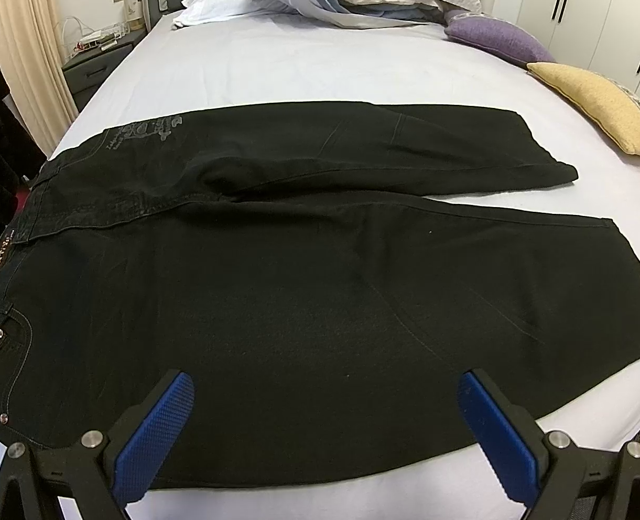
Depth comparison of the jeans seen at column 324, row 291 and the surface at column 290, row 429: the farther is the jeans seen at column 324, row 291.
The estimated distance from the surface at column 235, row 363 to the jeans seen at column 324, row 291 is 66 millimeters.
The surface at column 538, row 332 appears at a camera distance of 173 millimeters.
Along the camera's viewing axis, the surface at column 239, row 268 is 194 millimeters out.
Looking at the surface at column 567, row 337 and the surface at column 374, row 497, the one further back is the surface at column 567, row 337.
The surface at column 410, row 392 lies at roughly 153 millimeters from the camera.
